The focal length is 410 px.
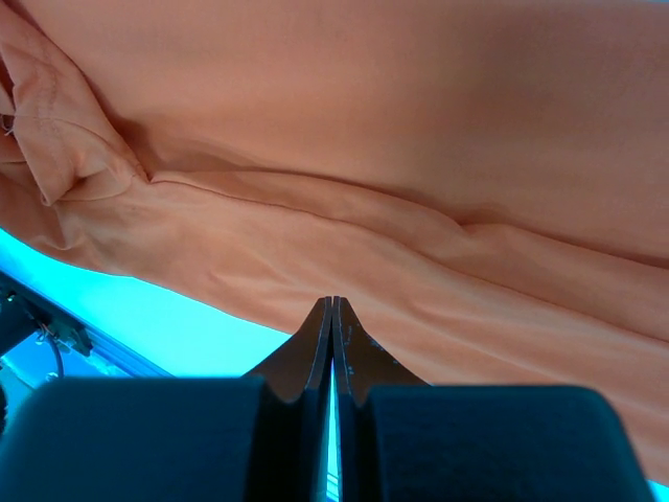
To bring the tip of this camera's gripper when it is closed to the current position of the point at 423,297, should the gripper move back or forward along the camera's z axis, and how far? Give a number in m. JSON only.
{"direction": "forward", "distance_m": 0.046}

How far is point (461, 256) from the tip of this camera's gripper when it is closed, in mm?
61

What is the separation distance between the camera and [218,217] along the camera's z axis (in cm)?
22.7

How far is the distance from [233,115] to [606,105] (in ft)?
0.481

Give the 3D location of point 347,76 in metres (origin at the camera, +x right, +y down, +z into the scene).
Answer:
(0.004, -0.068, 0.153)

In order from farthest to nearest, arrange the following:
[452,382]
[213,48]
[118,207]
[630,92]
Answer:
1. [118,207]
2. [452,382]
3. [213,48]
4. [630,92]

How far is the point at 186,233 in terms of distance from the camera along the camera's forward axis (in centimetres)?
25.2

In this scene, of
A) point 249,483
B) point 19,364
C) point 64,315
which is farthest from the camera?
point 19,364

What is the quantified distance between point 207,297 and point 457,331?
0.590ft

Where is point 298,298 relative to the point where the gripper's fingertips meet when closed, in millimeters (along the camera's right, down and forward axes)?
(-21, 7, 95)

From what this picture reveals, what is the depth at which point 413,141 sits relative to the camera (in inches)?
6.15

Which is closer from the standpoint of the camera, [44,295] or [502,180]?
[502,180]

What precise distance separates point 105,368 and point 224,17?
52.4 centimetres

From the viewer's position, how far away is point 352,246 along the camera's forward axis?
0.196 meters

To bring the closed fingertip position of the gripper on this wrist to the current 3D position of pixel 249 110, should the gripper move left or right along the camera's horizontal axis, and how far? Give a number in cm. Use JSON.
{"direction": "left", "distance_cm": 3.7}

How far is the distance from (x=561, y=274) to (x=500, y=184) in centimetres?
4.2

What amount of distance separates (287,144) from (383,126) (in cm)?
4.8

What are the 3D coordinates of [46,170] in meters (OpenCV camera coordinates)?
(-0.175, -0.052, 0.244)

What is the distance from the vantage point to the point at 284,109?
0.571 feet

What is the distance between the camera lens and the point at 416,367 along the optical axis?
236 mm

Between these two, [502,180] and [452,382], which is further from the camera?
[452,382]

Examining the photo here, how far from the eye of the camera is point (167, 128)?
21.4 cm

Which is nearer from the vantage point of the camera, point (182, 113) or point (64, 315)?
point (182, 113)

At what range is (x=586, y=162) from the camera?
0.434 ft

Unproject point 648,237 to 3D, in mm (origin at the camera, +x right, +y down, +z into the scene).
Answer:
(106, -6, 137)

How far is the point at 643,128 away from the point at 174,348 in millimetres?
398

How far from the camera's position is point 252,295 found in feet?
0.868
